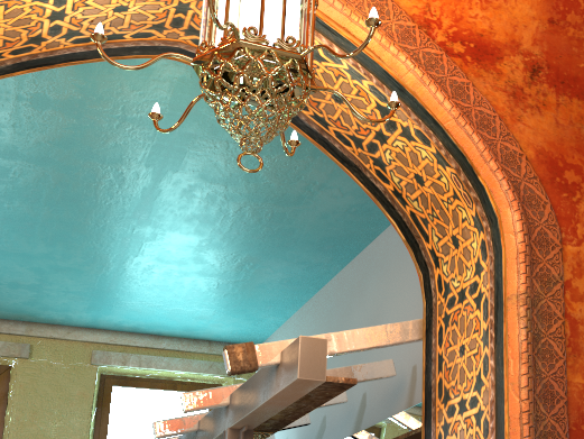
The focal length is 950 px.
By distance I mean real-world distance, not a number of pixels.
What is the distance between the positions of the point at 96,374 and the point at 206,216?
13.7ft

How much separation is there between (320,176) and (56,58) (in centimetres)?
256

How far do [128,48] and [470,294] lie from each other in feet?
8.37

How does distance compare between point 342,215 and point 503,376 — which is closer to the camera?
point 503,376

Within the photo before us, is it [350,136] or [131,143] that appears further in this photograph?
[131,143]

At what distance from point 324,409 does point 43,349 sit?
4042 millimetres

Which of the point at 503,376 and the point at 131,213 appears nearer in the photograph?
the point at 503,376

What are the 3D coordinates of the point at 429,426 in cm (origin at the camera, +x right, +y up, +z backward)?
(87, -128, -581)

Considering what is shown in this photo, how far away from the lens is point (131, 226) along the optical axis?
9107 mm

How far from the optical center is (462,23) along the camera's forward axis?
5.67 meters

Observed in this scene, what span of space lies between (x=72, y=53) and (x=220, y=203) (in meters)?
2.75

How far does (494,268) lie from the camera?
533 cm

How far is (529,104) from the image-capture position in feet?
18.5

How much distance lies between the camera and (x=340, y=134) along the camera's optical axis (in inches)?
243

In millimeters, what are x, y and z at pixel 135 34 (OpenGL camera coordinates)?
(-911, 1065, -5998)

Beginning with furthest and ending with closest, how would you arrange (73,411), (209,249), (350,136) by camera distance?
(73,411) → (209,249) → (350,136)

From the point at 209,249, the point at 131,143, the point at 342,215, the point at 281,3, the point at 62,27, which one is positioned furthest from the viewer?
the point at 209,249

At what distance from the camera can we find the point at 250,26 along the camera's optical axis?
3.88 meters

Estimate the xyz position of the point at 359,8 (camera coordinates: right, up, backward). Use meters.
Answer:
(0.36, 1.15, -5.44)

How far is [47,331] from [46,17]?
716cm

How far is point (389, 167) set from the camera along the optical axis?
238 inches

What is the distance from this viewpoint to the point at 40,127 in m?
7.44

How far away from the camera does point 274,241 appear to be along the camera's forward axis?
9.31m
